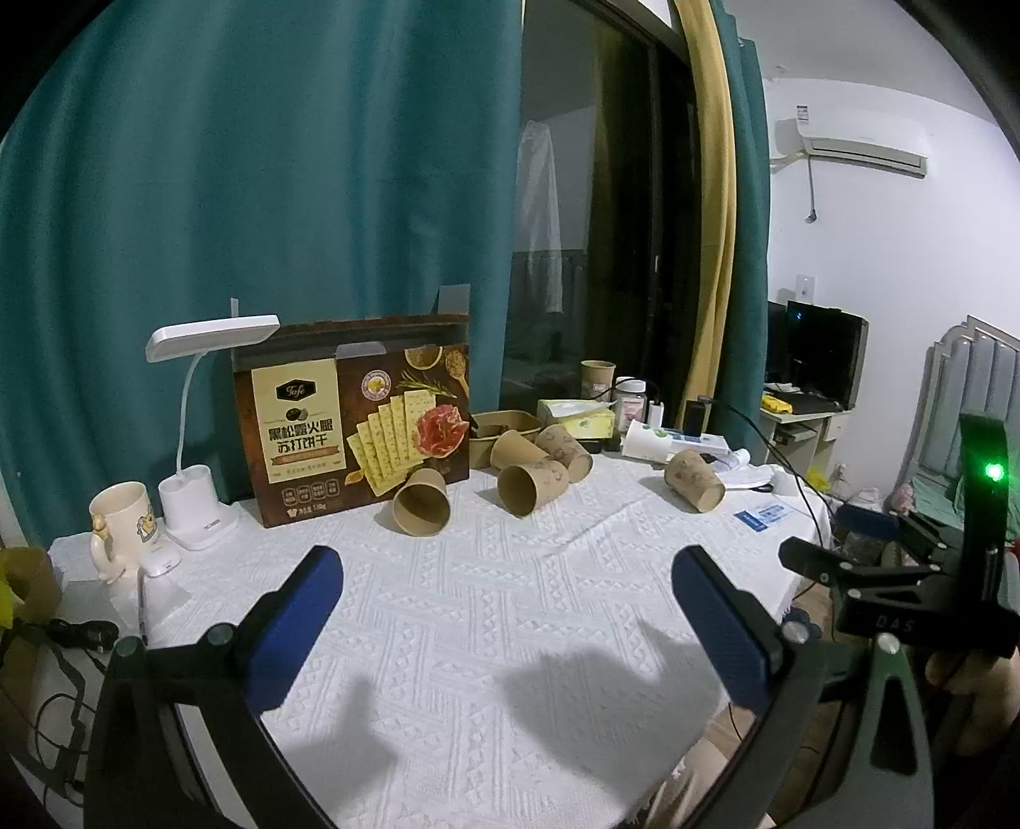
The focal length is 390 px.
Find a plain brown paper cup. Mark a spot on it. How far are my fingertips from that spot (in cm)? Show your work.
Where the fingertips would meet: at (505, 536), depth ≈ 13.1 cm
Plain brown paper cup: at (526, 488), depth ≈ 56.2 cm
Ahead = object depth - fingertip depth = 56.2 - 13.1 = 43.1 cm
Right of the fingertips ≈ 2.9 cm
Down from the fingertips ≈ 4.2 cm
Distance = √(ahead² + right² + down²) = √(43.1² + 2.9² + 4.2²) = 43.4 cm
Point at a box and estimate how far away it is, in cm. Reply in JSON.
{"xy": [342, 407], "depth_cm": 48.4}
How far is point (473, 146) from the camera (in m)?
0.514
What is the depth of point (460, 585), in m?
0.405
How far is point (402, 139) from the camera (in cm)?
49.6
